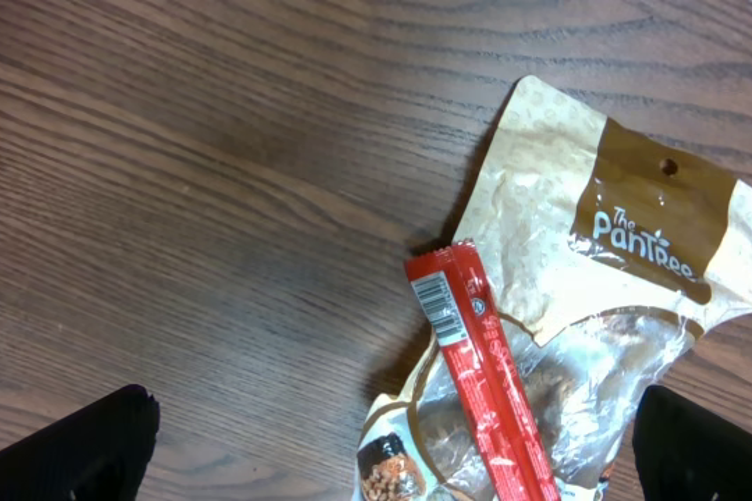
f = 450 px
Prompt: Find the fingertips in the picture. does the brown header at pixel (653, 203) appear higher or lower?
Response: The brown header at pixel (653, 203) is higher in the picture.

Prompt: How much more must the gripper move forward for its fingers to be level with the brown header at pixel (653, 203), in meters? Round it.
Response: About 0.11 m, forward only.

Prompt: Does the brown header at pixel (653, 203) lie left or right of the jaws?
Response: Right, that's it.

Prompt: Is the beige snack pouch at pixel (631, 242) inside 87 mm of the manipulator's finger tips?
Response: no

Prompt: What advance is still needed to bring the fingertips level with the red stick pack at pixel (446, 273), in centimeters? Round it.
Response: Around 11 cm forward.

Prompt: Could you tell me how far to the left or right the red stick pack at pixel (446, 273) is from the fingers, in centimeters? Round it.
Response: Should be 3 cm right.

